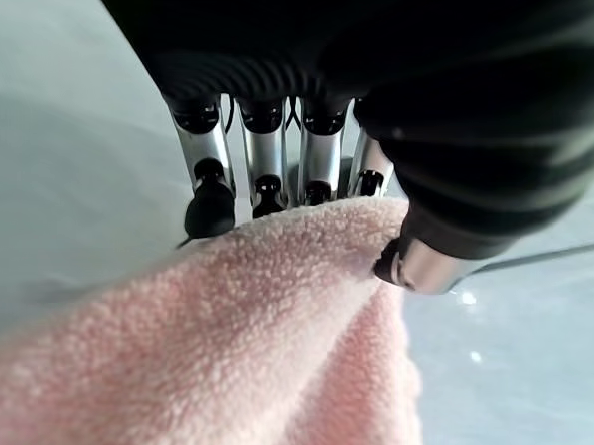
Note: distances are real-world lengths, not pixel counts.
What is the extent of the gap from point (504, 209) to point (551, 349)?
0.315 meters

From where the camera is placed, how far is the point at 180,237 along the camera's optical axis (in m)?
0.222

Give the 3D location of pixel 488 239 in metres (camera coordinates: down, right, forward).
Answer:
(0.004, 0.045, 0.074)

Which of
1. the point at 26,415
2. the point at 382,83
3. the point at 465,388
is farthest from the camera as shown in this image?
the point at 465,388

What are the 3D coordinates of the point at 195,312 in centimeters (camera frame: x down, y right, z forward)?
(3.8, -4.3, 13.2)

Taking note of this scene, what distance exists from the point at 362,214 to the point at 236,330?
72 mm

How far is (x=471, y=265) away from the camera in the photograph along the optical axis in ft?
0.298

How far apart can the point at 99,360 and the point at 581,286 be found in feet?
1.258

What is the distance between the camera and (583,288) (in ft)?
0.948

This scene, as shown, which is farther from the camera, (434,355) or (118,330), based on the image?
(434,355)

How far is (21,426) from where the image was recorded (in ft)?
0.387

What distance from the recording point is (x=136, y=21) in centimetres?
6.6

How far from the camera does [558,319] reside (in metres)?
0.286

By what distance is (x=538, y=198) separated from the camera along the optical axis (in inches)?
2.36

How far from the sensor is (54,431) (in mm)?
117

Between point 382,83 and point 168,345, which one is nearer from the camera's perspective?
point 382,83

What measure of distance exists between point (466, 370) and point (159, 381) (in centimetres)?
27.3

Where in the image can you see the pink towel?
(225,352)
